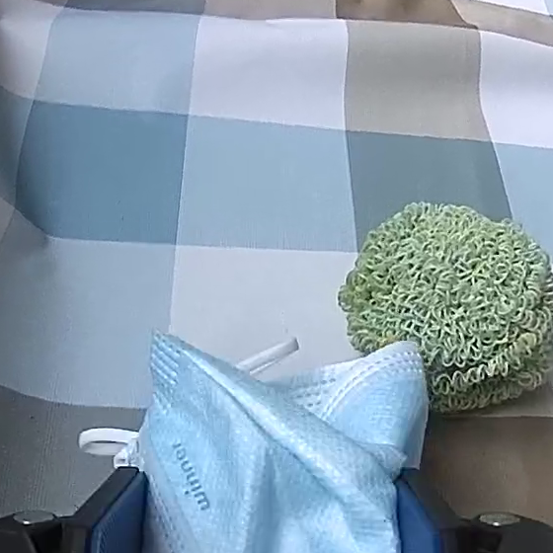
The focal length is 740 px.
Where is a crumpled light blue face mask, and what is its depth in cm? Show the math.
Location: (276, 510)
Edge pixels: (148, 516), (397, 504)
Size in the image = sqrt((397 - 148)**2 + (516 - 504)**2) = 249 px
True size ~ 4.7 cm
Depth = focal length * true size / size in the image = 740 * 4.7 / 249 = 14.0 cm
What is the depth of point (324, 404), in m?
0.158
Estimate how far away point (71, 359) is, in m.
0.222
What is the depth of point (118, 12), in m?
0.303
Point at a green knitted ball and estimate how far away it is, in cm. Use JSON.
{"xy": [454, 307], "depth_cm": 19.4}
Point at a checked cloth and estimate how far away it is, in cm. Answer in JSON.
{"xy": [267, 85], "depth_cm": 29.3}
